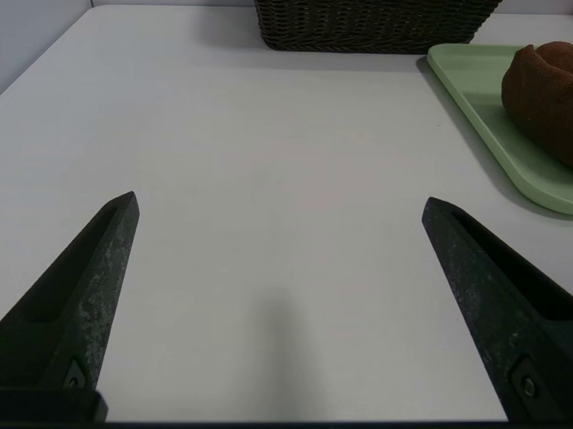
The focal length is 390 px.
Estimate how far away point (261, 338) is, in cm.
18.8
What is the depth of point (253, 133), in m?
0.32
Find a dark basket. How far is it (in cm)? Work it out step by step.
Position in the image: (376, 23)
Endpoints: (259, 27), (479, 27)
Size in pixels = 479 - 259 = 220 px
True size ~ 23.8 cm
Distance from the camera = focal length * true size / size in pixels = 390 * 23.8 / 220 = 42.2 cm
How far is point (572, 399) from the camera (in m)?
0.07
